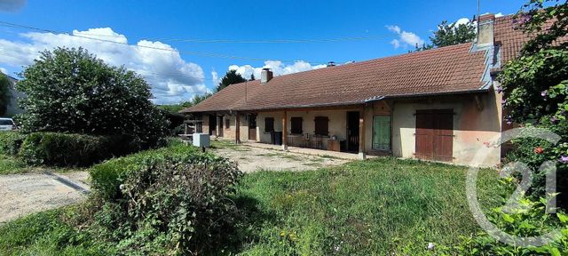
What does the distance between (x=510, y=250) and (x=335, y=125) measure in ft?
43.5

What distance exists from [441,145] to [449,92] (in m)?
1.93

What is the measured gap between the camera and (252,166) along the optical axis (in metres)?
9.98

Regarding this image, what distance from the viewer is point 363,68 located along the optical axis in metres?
16.3

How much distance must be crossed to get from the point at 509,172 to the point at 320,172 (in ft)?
16.5

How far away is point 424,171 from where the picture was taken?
754cm

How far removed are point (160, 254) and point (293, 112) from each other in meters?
13.9

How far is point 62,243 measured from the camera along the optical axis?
12.6 ft

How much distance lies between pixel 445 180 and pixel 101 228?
5.60 metres

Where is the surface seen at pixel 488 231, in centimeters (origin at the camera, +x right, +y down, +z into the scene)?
(122, 62, 180)

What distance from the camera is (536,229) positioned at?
5.19ft

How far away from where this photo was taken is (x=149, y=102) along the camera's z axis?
39.7 ft

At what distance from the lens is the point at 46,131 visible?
10.4m

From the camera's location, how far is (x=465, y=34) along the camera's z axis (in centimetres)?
2933

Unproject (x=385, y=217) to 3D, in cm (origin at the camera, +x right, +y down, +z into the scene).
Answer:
(124, 109, 366)

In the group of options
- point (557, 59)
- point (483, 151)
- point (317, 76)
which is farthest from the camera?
point (317, 76)

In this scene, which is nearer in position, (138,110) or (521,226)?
(521,226)

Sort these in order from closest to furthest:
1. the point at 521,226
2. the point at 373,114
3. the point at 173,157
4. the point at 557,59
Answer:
1. the point at 521,226
2. the point at 557,59
3. the point at 173,157
4. the point at 373,114

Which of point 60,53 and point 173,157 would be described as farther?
point 60,53

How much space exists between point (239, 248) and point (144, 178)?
1621 mm

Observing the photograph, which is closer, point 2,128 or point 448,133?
point 448,133

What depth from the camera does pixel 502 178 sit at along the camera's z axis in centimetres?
240

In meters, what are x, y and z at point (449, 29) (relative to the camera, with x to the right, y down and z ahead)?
(17.03, -10.09, 30.98)
